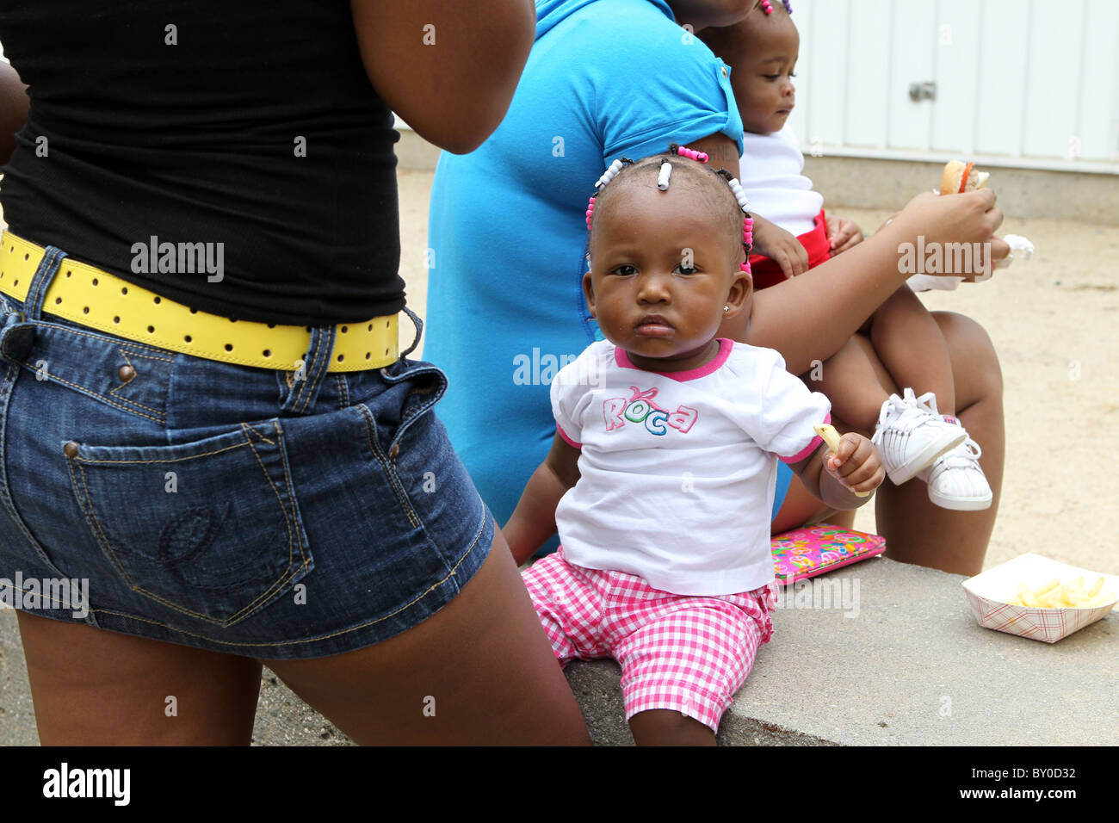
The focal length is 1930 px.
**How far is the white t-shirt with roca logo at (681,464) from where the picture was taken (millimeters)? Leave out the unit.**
1577

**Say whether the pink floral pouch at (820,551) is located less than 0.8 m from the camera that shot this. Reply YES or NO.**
NO.

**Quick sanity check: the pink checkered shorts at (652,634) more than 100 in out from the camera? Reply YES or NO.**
NO.

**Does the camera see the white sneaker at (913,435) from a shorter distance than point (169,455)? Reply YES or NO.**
NO.

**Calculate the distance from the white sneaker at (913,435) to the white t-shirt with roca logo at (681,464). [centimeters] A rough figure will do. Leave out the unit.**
28

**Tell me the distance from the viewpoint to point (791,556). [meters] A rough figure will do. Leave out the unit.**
1.80

